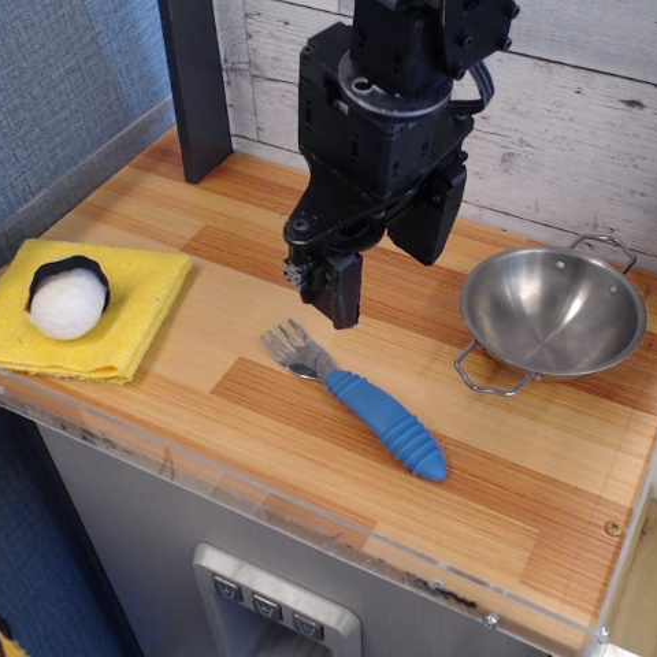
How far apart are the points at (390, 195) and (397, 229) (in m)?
0.07
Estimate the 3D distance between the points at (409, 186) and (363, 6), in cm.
7.5
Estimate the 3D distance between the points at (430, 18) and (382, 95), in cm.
3.3
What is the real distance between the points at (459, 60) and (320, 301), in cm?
12.5
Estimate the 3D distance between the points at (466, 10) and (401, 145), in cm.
5.7
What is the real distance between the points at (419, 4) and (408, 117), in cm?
3.7
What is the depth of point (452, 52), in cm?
26.0
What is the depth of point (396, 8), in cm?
25.3
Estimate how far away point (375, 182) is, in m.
0.31
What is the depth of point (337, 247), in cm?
31.5
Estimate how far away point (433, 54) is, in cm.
26.8
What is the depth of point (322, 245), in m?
0.31
